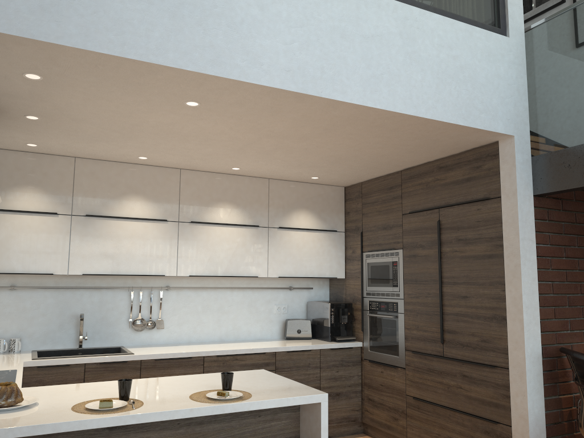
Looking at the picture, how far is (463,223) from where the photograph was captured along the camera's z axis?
148 inches

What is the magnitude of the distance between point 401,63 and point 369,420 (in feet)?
10.5

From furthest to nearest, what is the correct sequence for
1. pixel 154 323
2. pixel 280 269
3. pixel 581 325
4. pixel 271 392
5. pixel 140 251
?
1. pixel 280 269
2. pixel 154 323
3. pixel 140 251
4. pixel 581 325
5. pixel 271 392

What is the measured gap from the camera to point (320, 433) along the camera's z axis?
2.52 meters

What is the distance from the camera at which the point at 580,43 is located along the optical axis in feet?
10.7

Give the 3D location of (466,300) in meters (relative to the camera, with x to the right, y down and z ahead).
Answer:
(1.28, 0.59, 3.69)

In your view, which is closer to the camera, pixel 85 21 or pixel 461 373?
pixel 85 21

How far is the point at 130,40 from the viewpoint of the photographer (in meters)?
2.29

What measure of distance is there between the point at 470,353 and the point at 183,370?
2.20 meters

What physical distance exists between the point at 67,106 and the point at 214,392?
5.93 feet

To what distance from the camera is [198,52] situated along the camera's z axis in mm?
2434

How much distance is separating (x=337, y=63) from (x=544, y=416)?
2577 mm

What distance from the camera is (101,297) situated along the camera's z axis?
4356 mm

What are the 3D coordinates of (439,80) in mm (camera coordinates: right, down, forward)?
(918, -862, 3151)

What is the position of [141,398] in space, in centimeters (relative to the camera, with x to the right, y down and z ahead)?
(-72, 86, 240)

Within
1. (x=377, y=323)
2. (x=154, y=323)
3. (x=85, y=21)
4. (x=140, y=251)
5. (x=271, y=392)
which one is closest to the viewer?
(x=85, y=21)

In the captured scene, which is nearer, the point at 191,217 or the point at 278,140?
the point at 278,140

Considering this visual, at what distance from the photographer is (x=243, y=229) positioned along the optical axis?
4.68 meters

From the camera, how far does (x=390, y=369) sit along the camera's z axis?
4416mm

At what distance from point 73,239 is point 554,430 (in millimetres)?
3708

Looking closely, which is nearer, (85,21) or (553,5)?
(85,21)

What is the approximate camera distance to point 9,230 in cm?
381

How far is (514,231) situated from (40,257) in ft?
11.4
